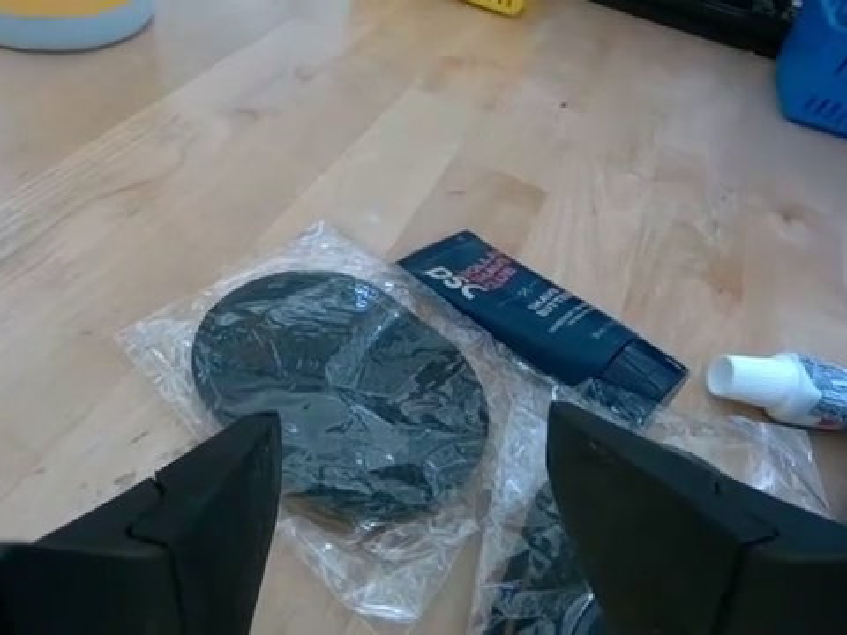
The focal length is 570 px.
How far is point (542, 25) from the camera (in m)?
0.41
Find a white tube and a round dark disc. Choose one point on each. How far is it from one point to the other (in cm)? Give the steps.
White tube: at (821, 395), depth ≈ 18.6 cm
Round dark disc: at (314, 351), depth ≈ 18.5 cm
Gap across the image ≈ 16.7 cm
Depth gap = 18.6 - 18.5 = 0.1 cm
Distance = √(gap across the image² + depth gap²) = √(16.7² + 0.1²) = 16.7 cm
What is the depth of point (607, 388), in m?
0.18
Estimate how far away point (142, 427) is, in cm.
16.5
